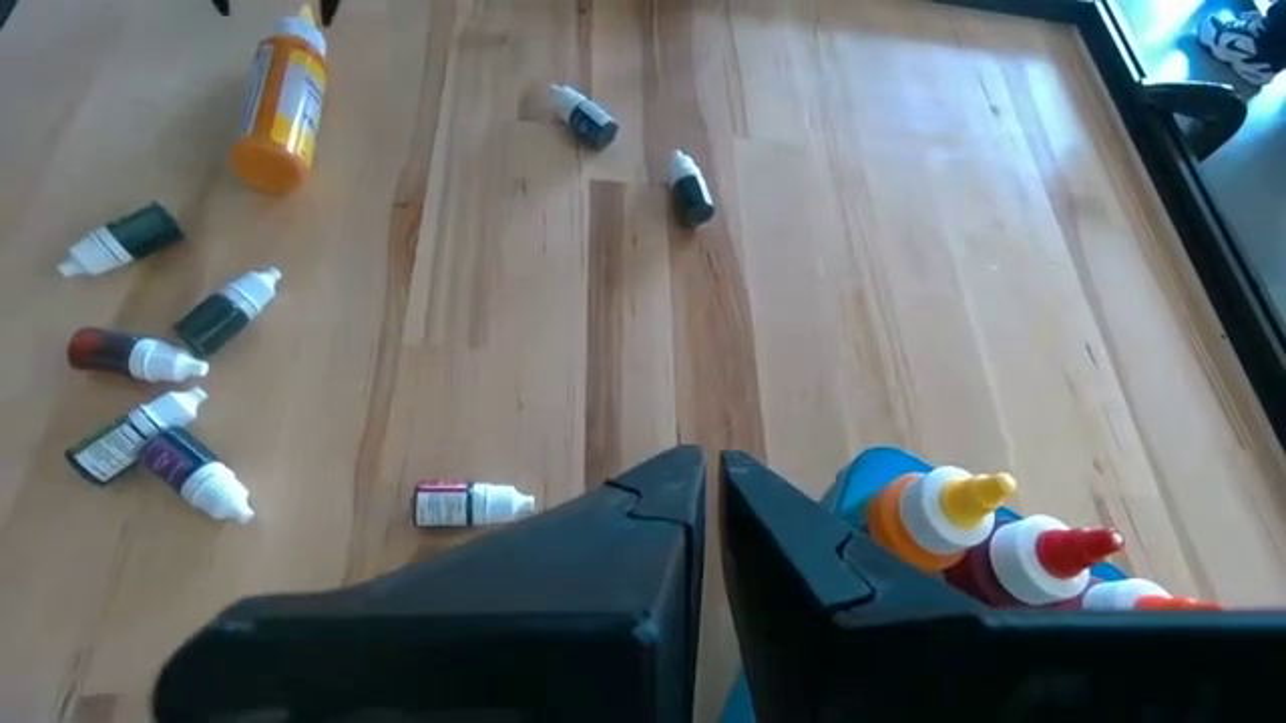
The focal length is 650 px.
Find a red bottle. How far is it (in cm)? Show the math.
Location: (1025, 571)
Endpoints: (956, 563), (1101, 558)
Apparent size = √((1101 − 956)² + (563 − 558)²) = 145 px
True size ≈ 4.5 cm
Distance from the camera = focal length × true size / apparent size = 650 × 4.5 / 145 = 20.2 cm
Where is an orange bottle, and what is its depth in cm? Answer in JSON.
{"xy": [270, 157], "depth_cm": 31.3}
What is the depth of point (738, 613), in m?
0.091
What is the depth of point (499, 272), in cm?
33.6
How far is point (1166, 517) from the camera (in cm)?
34.5
